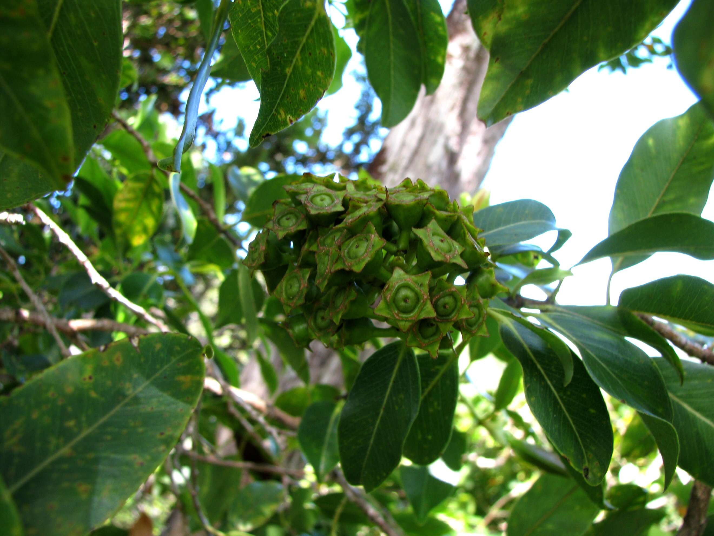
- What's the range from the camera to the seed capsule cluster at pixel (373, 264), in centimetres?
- Approximately 17.7 centimetres
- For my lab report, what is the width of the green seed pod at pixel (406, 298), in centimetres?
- Approximately 1.5 centimetres
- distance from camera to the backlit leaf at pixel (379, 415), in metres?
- Approximately 0.202 metres
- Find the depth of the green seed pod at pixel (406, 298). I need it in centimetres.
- Approximately 17.1 centimetres
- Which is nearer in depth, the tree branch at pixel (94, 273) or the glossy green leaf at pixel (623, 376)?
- The glossy green leaf
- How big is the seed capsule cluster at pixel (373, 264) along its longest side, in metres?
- Approximately 0.070 metres
